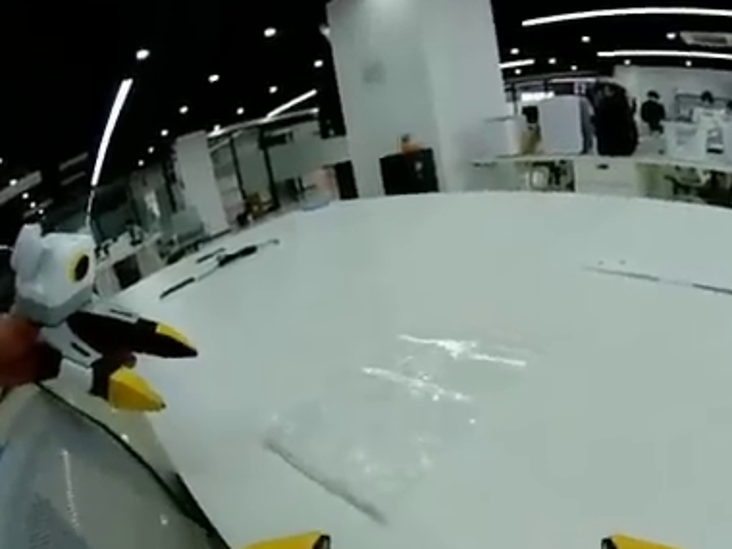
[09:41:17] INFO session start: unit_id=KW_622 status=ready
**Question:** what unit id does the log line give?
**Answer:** it's KW_622

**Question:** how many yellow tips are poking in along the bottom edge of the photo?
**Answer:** there are two.

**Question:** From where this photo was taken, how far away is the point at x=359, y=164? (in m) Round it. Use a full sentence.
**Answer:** The point at x=359, y=164 appears at a camera distance of 3.3 m.

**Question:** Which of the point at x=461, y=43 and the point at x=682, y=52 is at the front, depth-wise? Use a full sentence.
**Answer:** From the camera's viewpoint, the closer of the point at x=461, y=43 and the point at x=682, y=52 is the point at x=461, y=43.

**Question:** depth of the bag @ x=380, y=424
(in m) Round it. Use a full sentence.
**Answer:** The camera sees the bag @ x=380, y=424 at a depth of 0.3 m.

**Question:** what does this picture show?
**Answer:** a wide-angle view over a white tabletop with a clear plastic bag on it, a yellow-tipped gripper off to the left, and a big open office behind.

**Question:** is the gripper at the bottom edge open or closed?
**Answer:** it's open, with its two yellow tips well apart.

